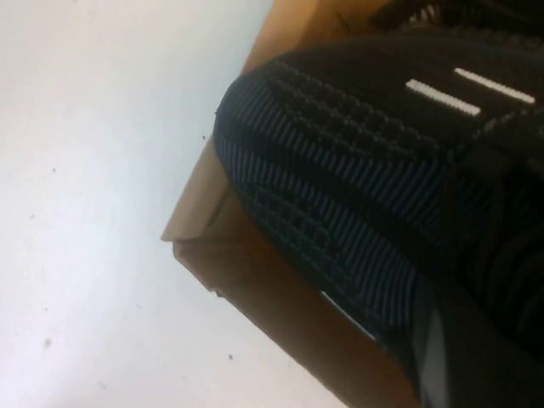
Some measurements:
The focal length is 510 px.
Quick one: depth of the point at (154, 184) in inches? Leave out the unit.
16.2
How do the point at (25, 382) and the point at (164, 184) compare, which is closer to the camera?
point at (164, 184)
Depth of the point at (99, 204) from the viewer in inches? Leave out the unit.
17.4
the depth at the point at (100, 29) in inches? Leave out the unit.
18.0
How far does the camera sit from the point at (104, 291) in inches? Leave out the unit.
17.0
